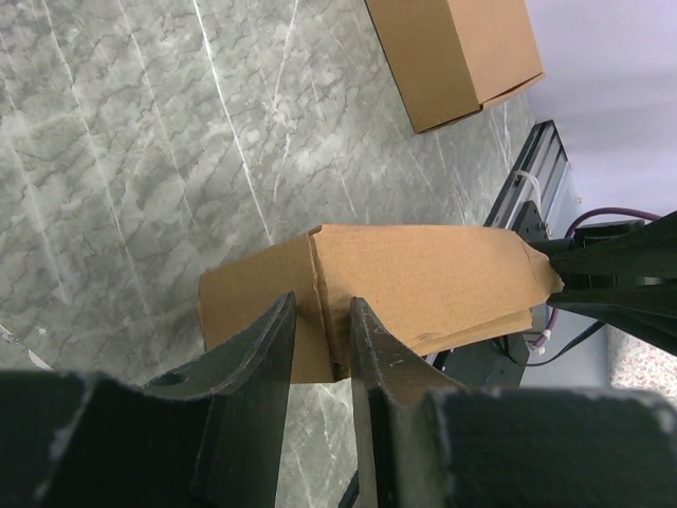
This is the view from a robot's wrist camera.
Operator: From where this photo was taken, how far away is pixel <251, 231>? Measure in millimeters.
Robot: 235mm
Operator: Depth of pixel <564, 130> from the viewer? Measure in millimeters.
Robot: 622mm
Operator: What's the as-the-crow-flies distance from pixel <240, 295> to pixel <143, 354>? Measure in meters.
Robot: 0.055m
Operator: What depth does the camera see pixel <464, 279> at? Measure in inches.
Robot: 7.9in
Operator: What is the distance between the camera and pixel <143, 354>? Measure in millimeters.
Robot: 188mm
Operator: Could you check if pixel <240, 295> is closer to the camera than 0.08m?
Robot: no
